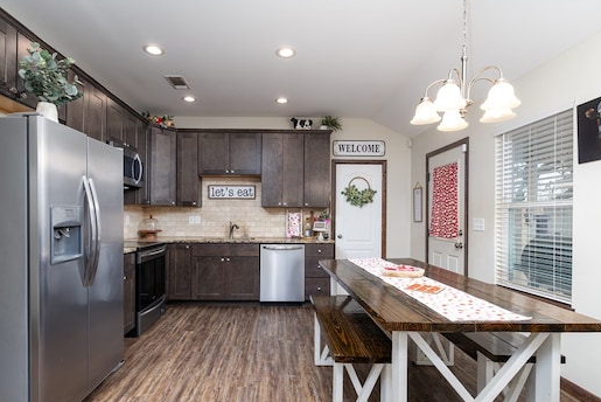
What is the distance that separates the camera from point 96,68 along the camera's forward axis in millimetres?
3096

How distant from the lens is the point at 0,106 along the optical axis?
207cm

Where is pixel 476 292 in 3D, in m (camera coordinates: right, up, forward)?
(0.97, -0.51, 1.82)

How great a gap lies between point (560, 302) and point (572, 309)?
0.13m

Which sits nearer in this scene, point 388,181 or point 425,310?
point 425,310

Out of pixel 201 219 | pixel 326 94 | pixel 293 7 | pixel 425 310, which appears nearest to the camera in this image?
pixel 425 310

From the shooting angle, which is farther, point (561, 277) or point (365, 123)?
point (365, 123)

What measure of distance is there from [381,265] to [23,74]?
9.01ft

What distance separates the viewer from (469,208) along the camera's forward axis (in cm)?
346

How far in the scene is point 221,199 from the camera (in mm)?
4703

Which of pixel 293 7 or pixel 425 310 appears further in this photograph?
pixel 293 7

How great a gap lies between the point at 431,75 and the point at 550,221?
1.65 m

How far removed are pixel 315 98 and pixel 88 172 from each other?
9.28 feet

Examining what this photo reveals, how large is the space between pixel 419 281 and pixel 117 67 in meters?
3.30

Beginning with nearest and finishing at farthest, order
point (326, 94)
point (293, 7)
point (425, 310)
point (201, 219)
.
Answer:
point (425, 310) < point (293, 7) < point (326, 94) < point (201, 219)

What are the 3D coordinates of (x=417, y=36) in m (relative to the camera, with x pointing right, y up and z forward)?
(0.92, 1.31, 2.70)

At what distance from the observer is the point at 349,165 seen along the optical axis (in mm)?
4954

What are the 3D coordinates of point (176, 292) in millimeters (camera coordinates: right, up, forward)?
(-1636, -1210, 4045)

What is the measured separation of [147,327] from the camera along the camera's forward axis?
3.21 m

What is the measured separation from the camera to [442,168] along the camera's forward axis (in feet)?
13.3

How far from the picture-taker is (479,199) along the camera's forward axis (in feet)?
10.9

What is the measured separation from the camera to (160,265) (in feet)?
12.2

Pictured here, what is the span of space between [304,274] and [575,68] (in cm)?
321
